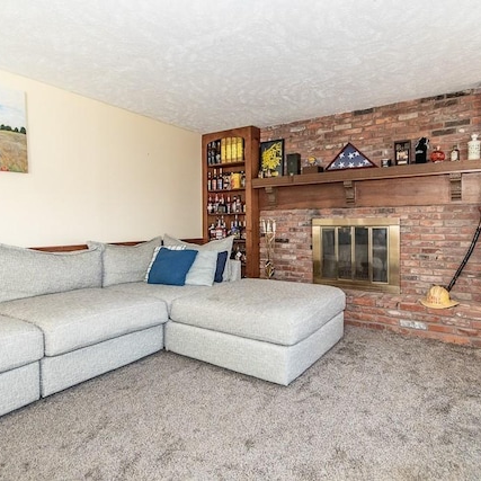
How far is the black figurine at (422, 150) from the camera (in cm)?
344.3
